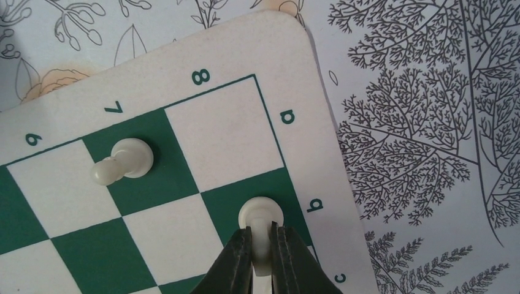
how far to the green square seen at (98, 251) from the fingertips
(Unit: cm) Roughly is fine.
~8 centimeters
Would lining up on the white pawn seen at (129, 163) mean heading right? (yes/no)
No
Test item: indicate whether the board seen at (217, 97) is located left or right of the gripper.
Left
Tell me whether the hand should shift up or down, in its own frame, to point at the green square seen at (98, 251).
Down
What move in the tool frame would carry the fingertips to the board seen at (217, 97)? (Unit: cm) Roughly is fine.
Left 2 centimeters; up 5 centimeters; forward 3 centimeters
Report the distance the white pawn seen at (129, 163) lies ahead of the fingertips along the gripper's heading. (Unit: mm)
~10 millimeters
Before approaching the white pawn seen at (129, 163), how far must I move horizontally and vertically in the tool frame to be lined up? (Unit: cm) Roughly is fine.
Left 5 centimeters; up 3 centimeters
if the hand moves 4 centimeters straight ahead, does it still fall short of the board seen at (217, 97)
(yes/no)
No
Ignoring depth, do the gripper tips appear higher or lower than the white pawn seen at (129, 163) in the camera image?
Lower
